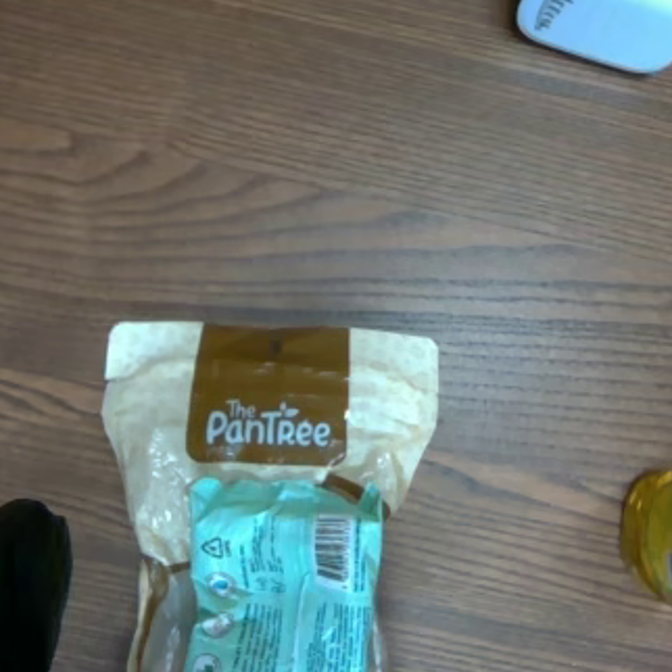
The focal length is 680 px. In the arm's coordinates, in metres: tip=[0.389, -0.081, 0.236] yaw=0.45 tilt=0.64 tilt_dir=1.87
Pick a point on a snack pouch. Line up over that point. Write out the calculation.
Snack pouch: at (272, 422)
Where the gripper would land: (332, 460)
Gap right in the picture ~ -0.026 m
Gap up in the picture ~ 0.016 m
Picture right, in the arm's axes = (cos(yaw), sin(yaw)) = (cos(0.45), sin(0.45)) = (0.900, 0.435)
Picture up, in the arm's axes = (-sin(yaw), cos(yaw)) = (-0.435, 0.900)
Move = gap right * picture right + gap up * picture up = -0.026 * (0.900, 0.435) + 0.016 * (-0.435, 0.900) = (-0.030, 0.003) m
New position = tip + move = (0.389, -0.081) + (-0.030, 0.003) = (0.359, -0.078) m
Length of the move = sqrt((-0.030)**2 + 0.003**2) = 0.030 m
Lined up to begin with (within 0.02 m)? 0.030 >= 0.02, so no
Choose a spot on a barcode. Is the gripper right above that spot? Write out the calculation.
Barcode: at (332, 531)
Where the gripper would land: (332, 460)
Gap right in the picture ~ 0.000 m
Gap up in the picture ~ -0.027 m
Picture right, in the arm's axes = (cos(yaw), sin(yaw)) = (cos(0.45), sin(0.45)) = (0.900, 0.435)
Picture up, in the arm's axes = (-sin(yaw), cos(yaw)) = (-0.435, 0.900)
Move = gap right * picture right + gap up * picture up = 0.000 * (0.900, 0.435) + (-0.027) * (-0.435, 0.900) = (0.012, -0.024) m
New position = tip + move = (0.389, -0.081) + (0.012, -0.024) = (0.401, -0.105) m
Length of the move = sqrt(0.012**2 + (-0.024)**2) = 0.027 m
Lined up (within 0.02 m)? 0.027 >= 0.02, so no
